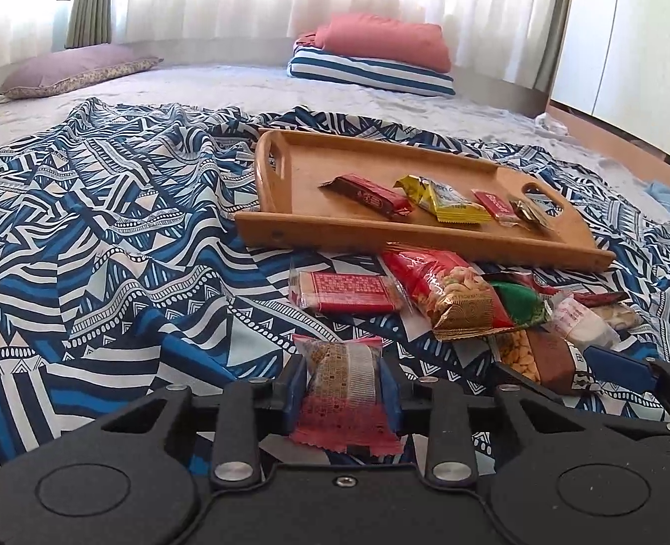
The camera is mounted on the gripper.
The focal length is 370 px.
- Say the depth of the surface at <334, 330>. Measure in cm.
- about 20.7 cm
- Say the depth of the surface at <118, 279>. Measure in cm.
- about 19.1 cm
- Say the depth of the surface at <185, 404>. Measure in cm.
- about 8.7 cm
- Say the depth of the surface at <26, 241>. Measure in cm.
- about 21.0 cm
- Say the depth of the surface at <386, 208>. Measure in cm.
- about 31.4 cm
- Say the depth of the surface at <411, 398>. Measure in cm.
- about 9.9 cm
